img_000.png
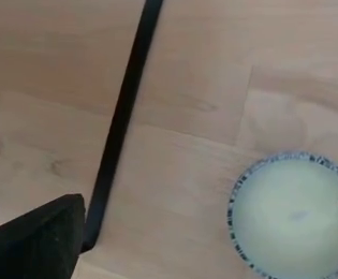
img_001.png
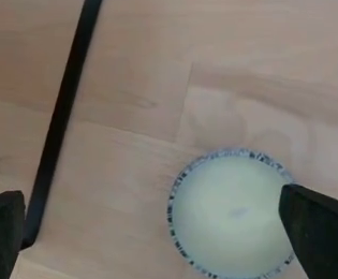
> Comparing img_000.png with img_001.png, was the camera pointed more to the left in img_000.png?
yes
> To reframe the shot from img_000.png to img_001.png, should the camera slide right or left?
right
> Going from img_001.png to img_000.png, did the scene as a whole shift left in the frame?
no
